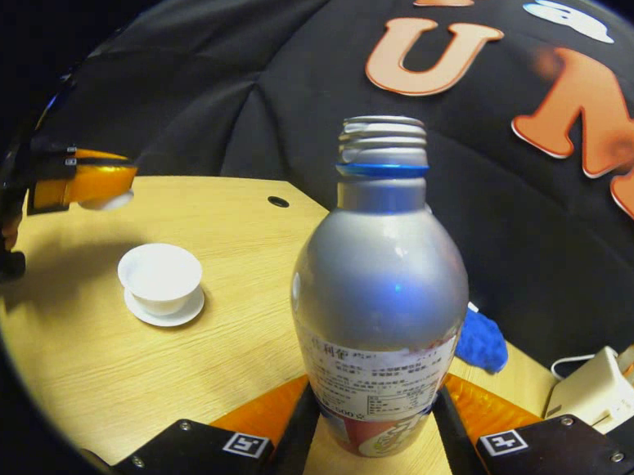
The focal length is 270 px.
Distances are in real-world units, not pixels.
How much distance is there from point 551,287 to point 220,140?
889mm

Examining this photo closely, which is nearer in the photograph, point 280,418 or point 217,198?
point 280,418

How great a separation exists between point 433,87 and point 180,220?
1.728ft

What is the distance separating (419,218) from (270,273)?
0.318m

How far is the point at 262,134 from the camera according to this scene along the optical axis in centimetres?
67.4

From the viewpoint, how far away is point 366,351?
0.213 feet

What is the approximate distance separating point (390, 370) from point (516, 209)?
407mm

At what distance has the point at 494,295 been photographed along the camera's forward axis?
37.7cm

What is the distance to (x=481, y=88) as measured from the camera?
32.6 centimetres

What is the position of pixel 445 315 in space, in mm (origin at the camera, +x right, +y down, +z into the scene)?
(35, 24, 64)

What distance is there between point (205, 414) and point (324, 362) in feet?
0.575

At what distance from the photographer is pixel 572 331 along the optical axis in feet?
0.866

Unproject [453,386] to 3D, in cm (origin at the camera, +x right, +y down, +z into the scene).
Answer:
(6.4, 8.3, 9.6)

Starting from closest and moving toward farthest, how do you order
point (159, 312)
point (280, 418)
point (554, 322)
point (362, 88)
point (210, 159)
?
point (280, 418) → point (159, 312) → point (554, 322) → point (362, 88) → point (210, 159)

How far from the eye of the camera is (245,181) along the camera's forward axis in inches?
26.58

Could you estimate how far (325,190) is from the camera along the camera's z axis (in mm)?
624

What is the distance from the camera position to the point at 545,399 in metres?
0.232

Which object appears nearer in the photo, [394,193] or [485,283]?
[394,193]

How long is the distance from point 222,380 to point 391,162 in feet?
0.785

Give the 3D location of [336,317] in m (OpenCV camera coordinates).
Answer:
(0.005, 0.024, 0.067)

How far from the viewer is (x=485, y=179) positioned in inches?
14.17

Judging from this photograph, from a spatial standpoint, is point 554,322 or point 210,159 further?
point 210,159

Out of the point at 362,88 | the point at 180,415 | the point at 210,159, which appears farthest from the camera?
the point at 210,159
